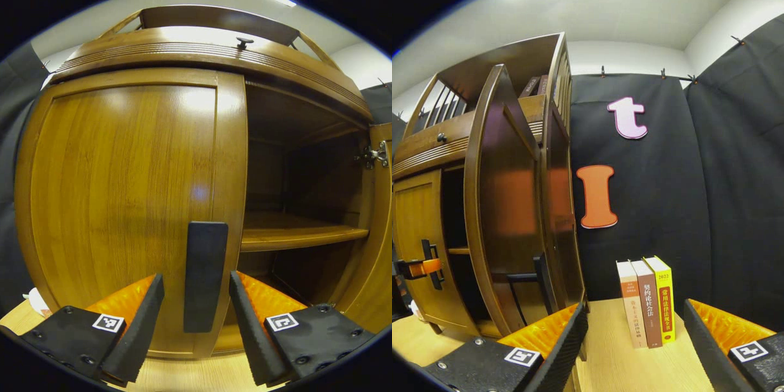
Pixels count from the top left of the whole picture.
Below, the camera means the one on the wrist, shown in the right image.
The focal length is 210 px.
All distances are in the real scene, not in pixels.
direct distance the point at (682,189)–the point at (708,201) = 16.9 cm.
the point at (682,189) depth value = 97.8 cm.
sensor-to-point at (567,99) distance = 86.0 cm.
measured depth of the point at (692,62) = 162.9 cm.
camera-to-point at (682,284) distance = 90.5 cm.
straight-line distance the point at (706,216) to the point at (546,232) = 87.5 cm.
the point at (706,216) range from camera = 94.2 cm.
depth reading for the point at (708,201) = 96.3 cm.
